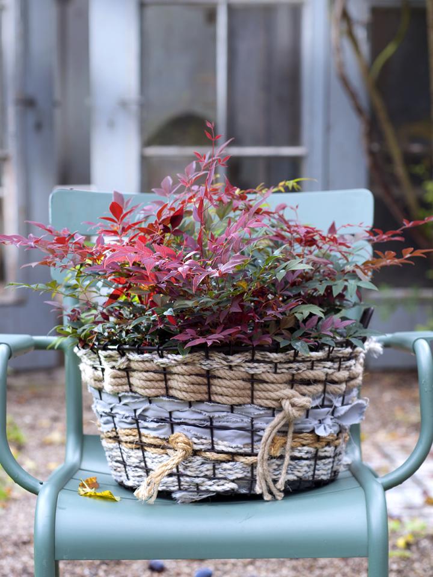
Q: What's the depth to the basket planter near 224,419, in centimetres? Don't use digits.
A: One hundred thirty-two centimetres
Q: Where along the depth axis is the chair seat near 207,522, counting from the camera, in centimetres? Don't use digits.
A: One hundred twenty-nine centimetres
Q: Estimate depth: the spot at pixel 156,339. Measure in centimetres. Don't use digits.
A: One hundred thirty-three centimetres
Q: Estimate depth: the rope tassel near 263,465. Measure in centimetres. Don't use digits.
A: One hundred thirty-three centimetres
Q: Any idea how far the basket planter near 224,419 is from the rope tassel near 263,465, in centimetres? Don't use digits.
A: Eight centimetres
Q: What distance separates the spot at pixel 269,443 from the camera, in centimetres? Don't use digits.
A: One hundred thirty-two centimetres
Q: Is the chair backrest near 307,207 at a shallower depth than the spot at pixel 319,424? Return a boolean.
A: False
